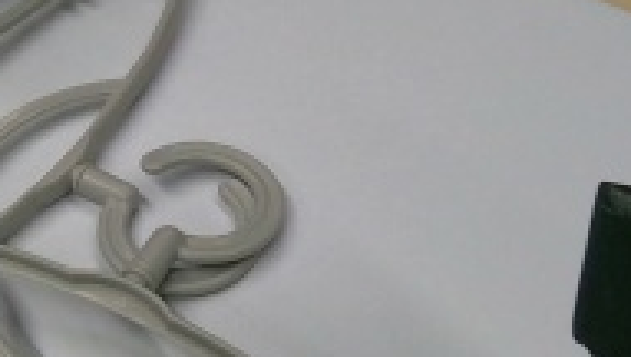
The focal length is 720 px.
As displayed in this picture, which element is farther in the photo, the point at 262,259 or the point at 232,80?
the point at 232,80

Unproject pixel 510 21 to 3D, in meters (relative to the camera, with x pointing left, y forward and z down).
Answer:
(-0.101, 0.395, -0.083)

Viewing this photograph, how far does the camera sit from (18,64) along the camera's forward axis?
0.353 m

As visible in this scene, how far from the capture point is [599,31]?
0.391m

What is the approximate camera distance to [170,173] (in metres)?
0.302

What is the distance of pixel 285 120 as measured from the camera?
330 mm

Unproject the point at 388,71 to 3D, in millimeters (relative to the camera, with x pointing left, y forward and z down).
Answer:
(-34, 360, -53)

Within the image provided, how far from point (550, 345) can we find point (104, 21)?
0.273 meters

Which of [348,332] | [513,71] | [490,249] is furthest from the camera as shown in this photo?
[513,71]

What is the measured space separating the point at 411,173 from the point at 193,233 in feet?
0.313

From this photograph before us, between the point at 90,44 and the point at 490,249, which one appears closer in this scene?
the point at 490,249

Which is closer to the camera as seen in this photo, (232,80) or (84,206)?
(84,206)

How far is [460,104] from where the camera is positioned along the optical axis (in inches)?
13.56

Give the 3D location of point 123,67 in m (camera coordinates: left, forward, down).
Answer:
(0.097, 0.353, -0.056)

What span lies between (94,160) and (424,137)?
0.146 m

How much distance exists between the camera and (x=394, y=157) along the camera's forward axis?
0.317 meters

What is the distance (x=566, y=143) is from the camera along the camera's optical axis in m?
0.328

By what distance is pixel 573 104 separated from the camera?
348 millimetres

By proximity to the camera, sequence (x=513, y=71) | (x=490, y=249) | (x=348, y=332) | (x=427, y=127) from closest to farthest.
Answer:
(x=348, y=332)
(x=490, y=249)
(x=427, y=127)
(x=513, y=71)

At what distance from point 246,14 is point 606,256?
1.060 ft

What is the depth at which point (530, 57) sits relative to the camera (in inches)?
14.63

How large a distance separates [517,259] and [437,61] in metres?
0.125

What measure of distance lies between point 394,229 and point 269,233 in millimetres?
50
